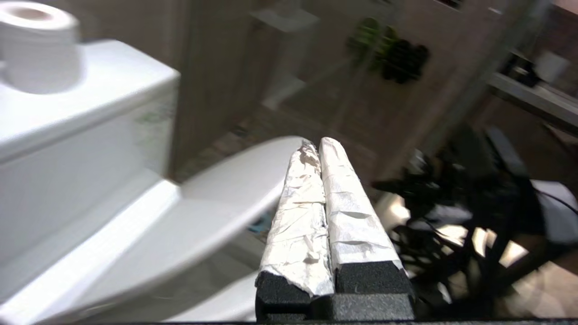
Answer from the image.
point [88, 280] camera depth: 0.55 m
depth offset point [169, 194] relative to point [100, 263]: 0.15 m
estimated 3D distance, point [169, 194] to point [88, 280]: 0.24 m
